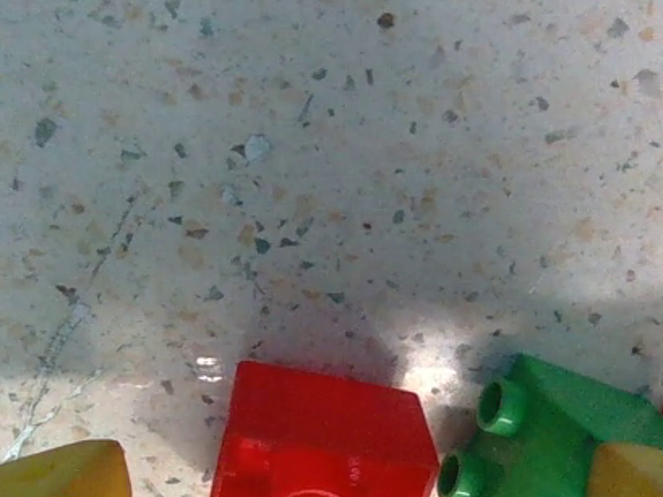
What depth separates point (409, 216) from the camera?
103 millimetres

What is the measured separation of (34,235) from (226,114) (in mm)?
37

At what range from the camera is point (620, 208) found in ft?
0.340

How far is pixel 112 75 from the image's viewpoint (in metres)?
0.094

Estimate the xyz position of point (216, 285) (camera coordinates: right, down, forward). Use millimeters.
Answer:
(-19, 6, 106)

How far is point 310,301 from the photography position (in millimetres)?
107

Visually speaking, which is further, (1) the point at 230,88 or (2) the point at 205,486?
(2) the point at 205,486

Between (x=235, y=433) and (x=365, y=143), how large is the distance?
0.156 feet

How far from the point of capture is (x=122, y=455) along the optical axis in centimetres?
9.4

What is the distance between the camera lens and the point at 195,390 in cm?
11.2

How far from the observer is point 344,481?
0.094 m

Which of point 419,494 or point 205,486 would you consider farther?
point 205,486

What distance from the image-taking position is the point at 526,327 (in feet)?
0.362

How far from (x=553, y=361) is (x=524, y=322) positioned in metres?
0.010

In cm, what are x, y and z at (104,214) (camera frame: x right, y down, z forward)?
(-3.6, -0.5, 10.1)

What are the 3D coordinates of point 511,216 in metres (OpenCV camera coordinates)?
(0.030, -0.005, 0.103)

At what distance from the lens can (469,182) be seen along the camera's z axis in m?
0.101

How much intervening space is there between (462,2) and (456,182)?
1.07 inches

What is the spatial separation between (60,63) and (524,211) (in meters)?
0.075
